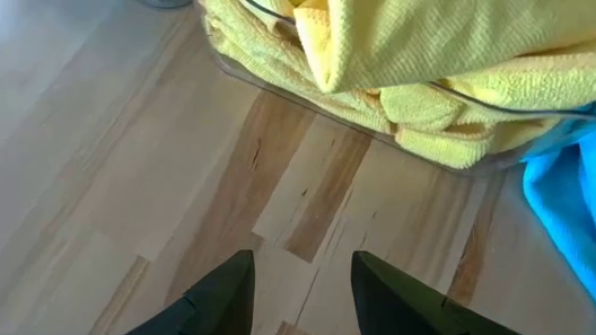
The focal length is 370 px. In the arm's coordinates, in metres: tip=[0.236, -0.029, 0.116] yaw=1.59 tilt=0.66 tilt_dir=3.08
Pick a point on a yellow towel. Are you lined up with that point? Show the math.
Yellow towel: at (532, 54)
Spot straight below the gripper: (279, 297)
Offset right in the image ≈ 0.107 m
Offset up in the image ≈ 0.100 m
Image right, in the arm's axes = (cos(yaw), sin(yaw)) = (cos(1.59), sin(1.59)) = (-0.019, 1.000)
Image up, in the arm's axes = (-sin(yaw), cos(yaw)) = (-1.000, -0.019)
Move = offset right * image right + offset up * image up = 0.107 * (-0.019, 1.000) + 0.100 * (-1.000, -0.019) = (-0.102, 0.105) m
Target = tip + move = (0.236, -0.029) + (-0.102, 0.105) = (0.134, 0.076) m
Length of the move = sqrt((-0.102)^2 + 0.105^2) = 0.146 m
Lined up (within 0.02 m)? 0.146 >= 0.02, so no
